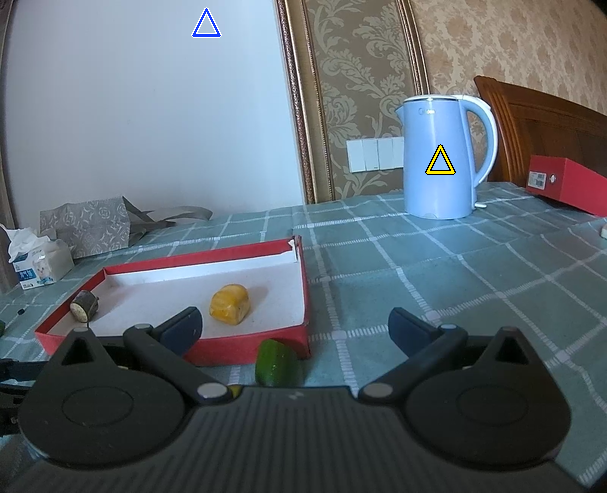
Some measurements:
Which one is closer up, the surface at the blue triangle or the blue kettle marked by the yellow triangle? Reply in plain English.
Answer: Of the two, the surface at the blue triangle and the blue kettle marked by the yellow triangle, the one nearest the camera is the blue kettle marked by the yellow triangle.
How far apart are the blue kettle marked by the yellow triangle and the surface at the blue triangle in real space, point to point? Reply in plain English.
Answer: A string stretched from the blue kettle marked by the yellow triangle to the surface at the blue triangle would measure 79.4 centimetres.
